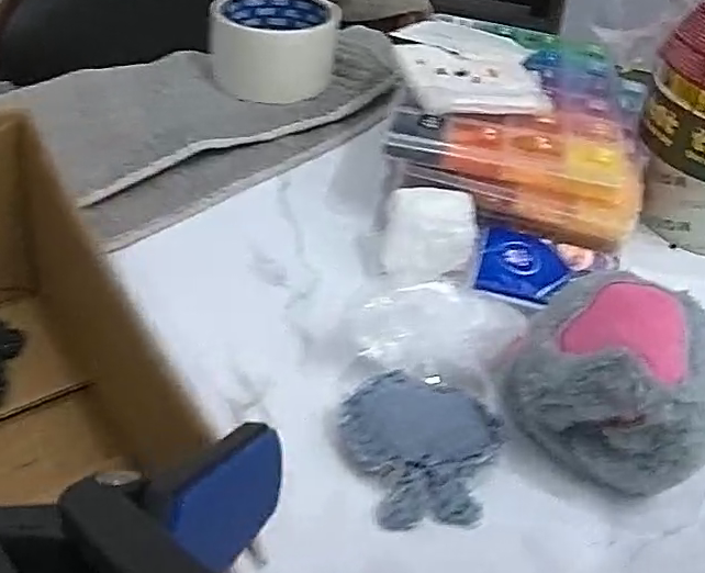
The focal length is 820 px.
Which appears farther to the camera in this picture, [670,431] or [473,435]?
[473,435]

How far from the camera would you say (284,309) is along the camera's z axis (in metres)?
0.388

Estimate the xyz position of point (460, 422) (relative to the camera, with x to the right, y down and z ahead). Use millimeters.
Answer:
(43, 55, 325)

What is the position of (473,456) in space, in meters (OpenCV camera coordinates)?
(0.046, 0.067, 0.315)

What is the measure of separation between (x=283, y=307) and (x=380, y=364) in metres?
0.068

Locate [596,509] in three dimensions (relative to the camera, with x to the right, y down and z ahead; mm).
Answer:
(95, 91, 308)

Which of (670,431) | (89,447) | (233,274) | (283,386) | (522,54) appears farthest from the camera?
(522,54)

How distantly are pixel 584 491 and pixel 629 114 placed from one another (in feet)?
0.857

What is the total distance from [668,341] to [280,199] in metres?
0.244

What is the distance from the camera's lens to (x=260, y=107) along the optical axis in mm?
516

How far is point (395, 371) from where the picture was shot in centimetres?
34.2

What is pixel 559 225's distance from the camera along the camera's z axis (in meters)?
0.405

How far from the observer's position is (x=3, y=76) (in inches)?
35.62

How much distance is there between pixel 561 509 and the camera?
0.308 meters

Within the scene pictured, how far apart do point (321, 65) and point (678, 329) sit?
31.9cm

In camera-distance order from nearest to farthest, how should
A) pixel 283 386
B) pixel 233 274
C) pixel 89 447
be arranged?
pixel 89 447 → pixel 283 386 → pixel 233 274

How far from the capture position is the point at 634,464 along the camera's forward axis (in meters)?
0.295

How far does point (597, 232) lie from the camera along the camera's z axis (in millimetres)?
399

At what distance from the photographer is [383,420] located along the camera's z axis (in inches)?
12.49

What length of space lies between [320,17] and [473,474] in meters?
0.355

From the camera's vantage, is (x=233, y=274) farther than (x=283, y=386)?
Yes

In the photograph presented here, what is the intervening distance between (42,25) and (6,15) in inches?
2.01
